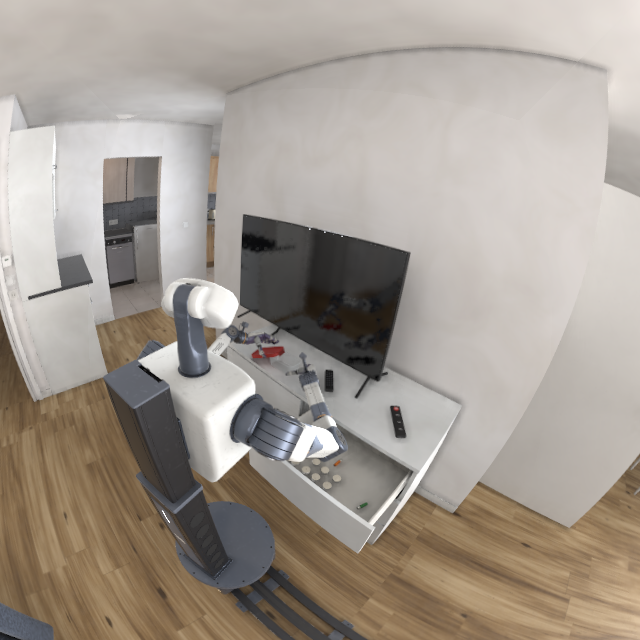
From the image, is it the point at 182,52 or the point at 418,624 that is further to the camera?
the point at 182,52

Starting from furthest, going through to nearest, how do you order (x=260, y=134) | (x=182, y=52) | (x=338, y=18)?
(x=260, y=134), (x=182, y=52), (x=338, y=18)

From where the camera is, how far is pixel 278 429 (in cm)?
56.7

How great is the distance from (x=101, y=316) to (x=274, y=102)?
3.116 meters

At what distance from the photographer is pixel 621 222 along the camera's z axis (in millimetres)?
815

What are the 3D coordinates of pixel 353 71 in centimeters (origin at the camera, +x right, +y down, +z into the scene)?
(17.9, -132.8, 117.7)

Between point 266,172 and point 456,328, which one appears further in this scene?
point 266,172

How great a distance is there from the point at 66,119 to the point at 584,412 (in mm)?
4822

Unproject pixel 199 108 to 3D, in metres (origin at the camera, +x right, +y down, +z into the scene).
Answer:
(-1.220, -2.141, 2.276)

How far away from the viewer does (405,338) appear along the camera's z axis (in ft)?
4.735

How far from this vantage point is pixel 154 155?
274.1cm

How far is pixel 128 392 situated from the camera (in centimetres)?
45.5

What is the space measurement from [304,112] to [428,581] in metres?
2.730

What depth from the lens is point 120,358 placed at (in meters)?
2.464

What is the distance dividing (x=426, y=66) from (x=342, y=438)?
1607 millimetres

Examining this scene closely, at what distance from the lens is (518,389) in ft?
3.588

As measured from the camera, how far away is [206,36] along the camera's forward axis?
0.905 metres

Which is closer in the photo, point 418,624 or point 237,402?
point 237,402

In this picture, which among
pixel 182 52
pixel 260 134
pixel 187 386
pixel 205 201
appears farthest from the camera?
pixel 205 201

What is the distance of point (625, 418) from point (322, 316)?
6.037 feet

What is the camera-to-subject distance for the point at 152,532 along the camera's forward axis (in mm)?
1122

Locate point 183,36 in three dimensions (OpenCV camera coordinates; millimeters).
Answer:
(-680, -1412, 864)

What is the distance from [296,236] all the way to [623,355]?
1.855 metres
